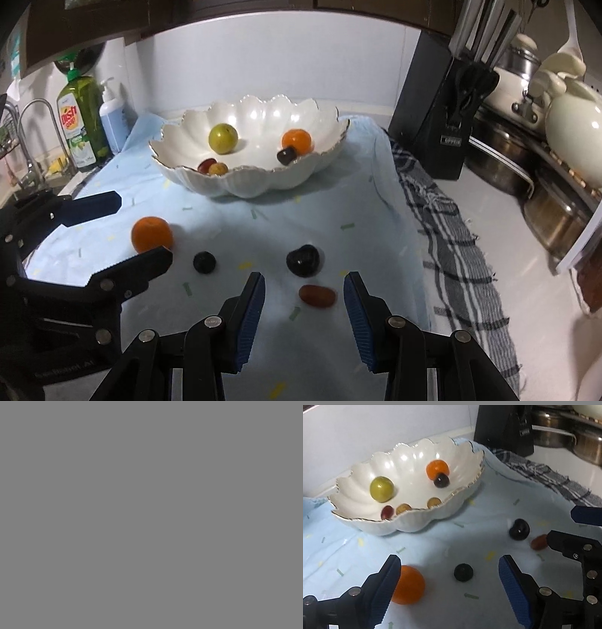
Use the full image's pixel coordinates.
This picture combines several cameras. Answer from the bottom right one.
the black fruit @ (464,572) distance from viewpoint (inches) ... 7.2
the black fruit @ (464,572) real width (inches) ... 0.9
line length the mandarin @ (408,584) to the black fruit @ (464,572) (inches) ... 2.4
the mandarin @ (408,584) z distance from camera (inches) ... 6.2
